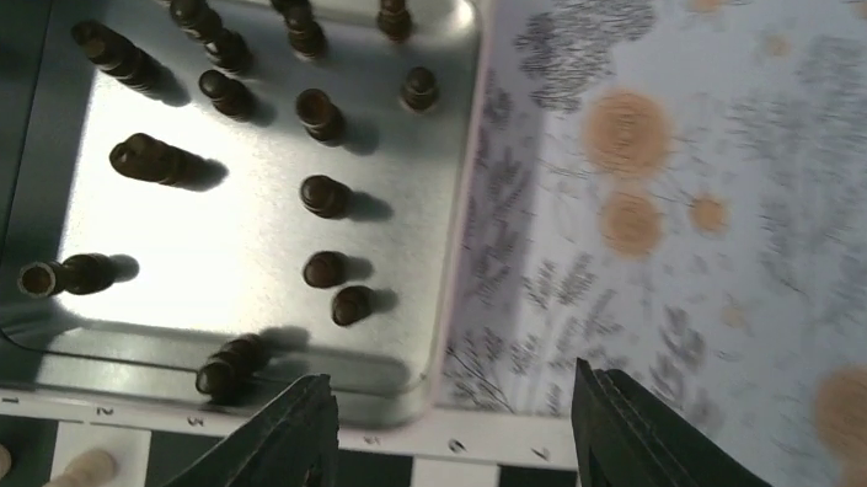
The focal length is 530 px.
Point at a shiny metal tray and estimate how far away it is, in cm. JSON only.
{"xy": [217, 241], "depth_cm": 22.4}
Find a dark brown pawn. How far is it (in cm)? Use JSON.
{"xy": [86, 272], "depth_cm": 20.3}
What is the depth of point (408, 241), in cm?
23.1
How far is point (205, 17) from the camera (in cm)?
18.4
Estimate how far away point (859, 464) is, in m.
0.247
